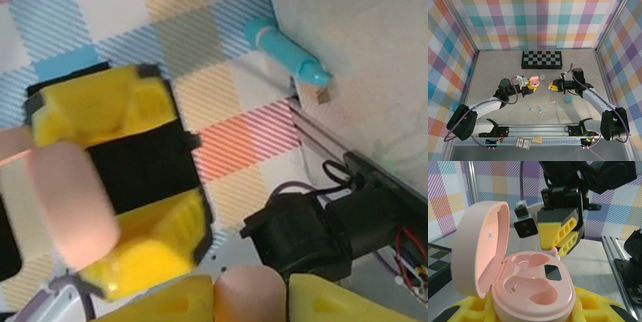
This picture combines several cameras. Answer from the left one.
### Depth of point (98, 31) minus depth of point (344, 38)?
229 mm

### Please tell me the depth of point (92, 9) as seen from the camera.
729 mm

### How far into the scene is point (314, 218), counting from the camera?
512 mm

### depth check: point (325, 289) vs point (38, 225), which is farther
point (38, 225)

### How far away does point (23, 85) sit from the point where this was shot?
746 mm

